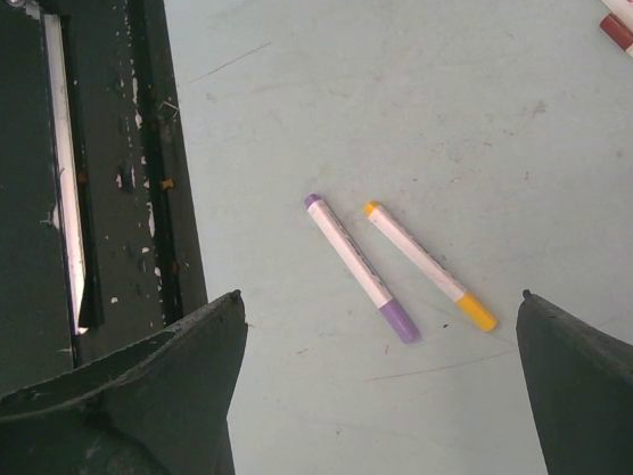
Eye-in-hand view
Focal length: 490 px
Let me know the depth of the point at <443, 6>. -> about 37.9 centimeters
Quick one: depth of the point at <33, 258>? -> about 35.6 centimeters
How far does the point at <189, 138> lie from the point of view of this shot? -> about 37.1 centimeters
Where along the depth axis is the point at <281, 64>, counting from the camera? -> about 37.8 centimeters
